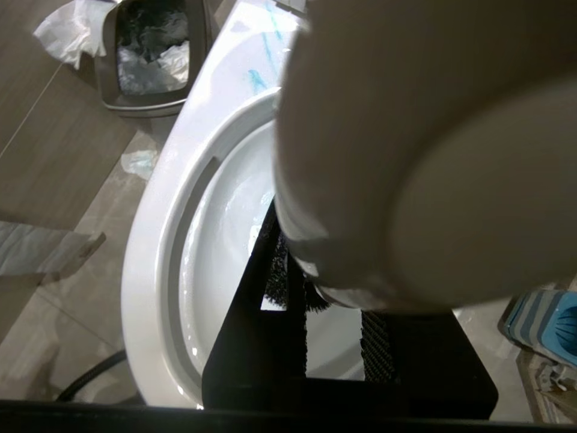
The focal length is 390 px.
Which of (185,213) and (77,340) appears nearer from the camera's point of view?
(185,213)

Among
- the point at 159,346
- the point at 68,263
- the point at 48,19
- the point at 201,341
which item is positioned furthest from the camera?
the point at 68,263

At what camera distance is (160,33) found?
0.703m

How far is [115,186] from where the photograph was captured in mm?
900

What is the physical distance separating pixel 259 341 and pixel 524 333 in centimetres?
73.3

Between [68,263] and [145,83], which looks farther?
[68,263]

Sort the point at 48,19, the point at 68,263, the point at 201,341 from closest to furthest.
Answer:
the point at 201,341 < the point at 48,19 < the point at 68,263

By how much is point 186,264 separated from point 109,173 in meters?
0.531

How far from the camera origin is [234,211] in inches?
21.48

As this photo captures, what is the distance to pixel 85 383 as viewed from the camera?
82.9cm

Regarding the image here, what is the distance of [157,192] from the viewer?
1.429ft

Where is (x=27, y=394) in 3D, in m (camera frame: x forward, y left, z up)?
(0.844, 0.571, -0.389)

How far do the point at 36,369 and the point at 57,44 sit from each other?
26.90 inches

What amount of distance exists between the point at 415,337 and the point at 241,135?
43.4cm

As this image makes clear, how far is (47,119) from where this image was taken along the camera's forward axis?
673 mm

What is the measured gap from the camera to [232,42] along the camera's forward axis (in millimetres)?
446

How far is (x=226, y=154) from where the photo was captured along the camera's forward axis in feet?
1.642

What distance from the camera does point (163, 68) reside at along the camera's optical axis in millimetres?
665

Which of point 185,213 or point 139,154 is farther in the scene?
point 139,154

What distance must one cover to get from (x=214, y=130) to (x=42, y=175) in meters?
0.478

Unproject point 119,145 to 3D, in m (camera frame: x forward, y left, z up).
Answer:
(0.878, 0.383, 0.162)

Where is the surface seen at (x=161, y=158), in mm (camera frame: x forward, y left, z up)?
(442, 144, 66)

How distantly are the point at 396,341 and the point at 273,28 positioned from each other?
17.25 inches
